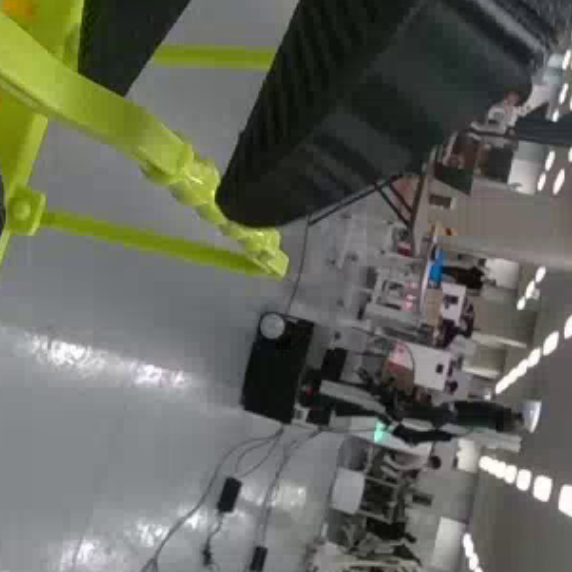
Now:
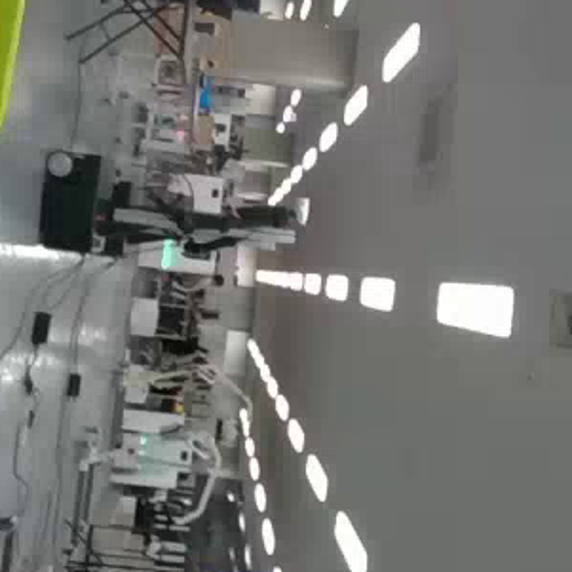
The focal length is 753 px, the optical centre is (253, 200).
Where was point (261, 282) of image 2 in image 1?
[484, 470]
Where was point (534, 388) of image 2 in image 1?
out of view
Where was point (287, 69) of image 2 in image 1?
[533, 245]
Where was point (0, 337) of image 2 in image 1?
[184, 500]
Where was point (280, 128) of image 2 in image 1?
[520, 304]
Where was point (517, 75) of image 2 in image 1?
out of view
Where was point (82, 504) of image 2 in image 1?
out of view
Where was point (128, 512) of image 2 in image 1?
out of view
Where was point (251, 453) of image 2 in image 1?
out of view
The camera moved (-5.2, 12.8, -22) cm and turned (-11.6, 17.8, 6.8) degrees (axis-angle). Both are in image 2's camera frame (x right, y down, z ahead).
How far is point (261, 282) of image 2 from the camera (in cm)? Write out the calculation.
Same point in image 1: (484, 470)
Lens distortion: small
Without the rotation = (484, 470) rotated by (11.6, -17.8, -6.8) degrees = (257, 285)
Disparity in x = 257 − 261 = -4 px, too small to triangulate
Depth ≈ 937.7 cm
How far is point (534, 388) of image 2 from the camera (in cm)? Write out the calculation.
Same point in image 1: out of view, so can't triangulate
Depth ≈ 367.6 cm
